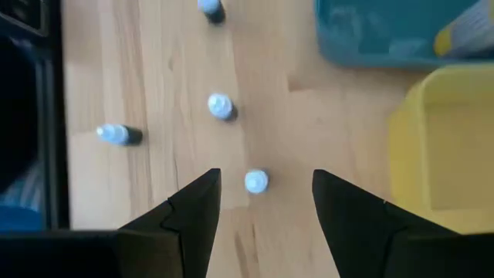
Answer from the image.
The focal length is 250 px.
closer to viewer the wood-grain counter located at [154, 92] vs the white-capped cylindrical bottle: the white-capped cylindrical bottle
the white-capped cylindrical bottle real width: 0.7 in
